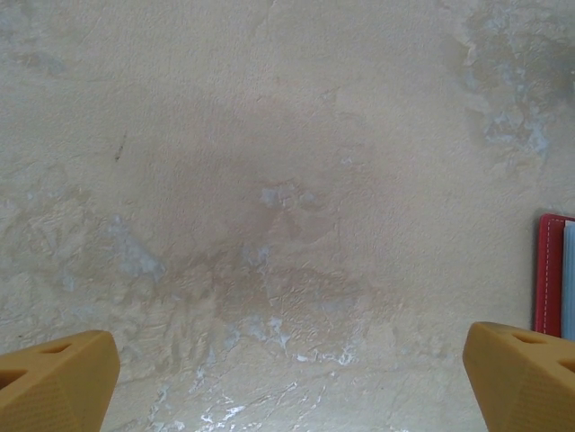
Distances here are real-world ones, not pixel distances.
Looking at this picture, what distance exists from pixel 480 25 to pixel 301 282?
182 millimetres

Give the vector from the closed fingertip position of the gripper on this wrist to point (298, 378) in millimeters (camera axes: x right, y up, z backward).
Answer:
(6, -42, -68)

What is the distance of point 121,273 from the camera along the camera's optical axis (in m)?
0.156

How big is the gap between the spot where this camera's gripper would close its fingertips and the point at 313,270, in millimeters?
77

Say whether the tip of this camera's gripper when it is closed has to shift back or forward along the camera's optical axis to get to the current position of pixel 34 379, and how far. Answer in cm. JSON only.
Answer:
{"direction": "back", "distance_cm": 2.7}

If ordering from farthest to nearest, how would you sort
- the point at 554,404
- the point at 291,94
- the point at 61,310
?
the point at 291,94 → the point at 61,310 → the point at 554,404

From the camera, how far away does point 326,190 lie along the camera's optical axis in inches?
6.93

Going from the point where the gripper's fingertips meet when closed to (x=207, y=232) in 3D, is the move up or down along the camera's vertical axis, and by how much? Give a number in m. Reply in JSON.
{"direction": "up", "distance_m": 0.025}

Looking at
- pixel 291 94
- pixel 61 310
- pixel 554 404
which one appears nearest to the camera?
pixel 554 404

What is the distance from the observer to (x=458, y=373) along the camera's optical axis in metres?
0.173

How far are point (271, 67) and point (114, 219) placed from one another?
10.8 cm

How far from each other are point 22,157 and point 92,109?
0.038m

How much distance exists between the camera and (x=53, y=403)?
2.78 inches

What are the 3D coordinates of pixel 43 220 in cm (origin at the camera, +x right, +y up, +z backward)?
(-10.7, -0.3, -15.4)

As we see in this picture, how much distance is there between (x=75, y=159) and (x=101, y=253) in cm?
4.5

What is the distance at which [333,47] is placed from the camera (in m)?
0.187

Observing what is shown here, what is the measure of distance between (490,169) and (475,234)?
38mm

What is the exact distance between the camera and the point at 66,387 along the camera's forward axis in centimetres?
7.5

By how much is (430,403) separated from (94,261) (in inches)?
6.80

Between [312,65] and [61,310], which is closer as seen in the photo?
[61,310]

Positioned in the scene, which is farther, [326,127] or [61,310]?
[326,127]

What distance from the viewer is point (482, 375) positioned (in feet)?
0.282

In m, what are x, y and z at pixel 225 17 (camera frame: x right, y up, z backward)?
(-0.030, 0.101, -0.180)

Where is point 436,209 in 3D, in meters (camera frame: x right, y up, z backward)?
(0.080, 0.002, -0.184)

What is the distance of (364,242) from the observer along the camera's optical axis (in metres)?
0.175

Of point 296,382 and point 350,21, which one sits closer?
point 296,382

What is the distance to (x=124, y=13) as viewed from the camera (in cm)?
17.2
